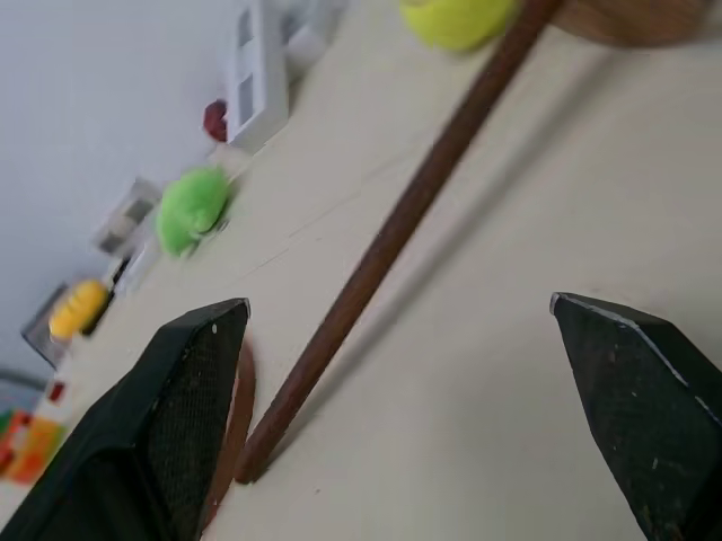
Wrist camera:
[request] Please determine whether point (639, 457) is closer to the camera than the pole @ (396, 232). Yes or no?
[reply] yes
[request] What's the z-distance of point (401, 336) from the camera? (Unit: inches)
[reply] 7.1
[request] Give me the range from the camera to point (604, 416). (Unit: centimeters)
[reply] 8.1
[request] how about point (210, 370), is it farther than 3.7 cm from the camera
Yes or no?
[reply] yes
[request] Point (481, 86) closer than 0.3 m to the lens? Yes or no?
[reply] yes
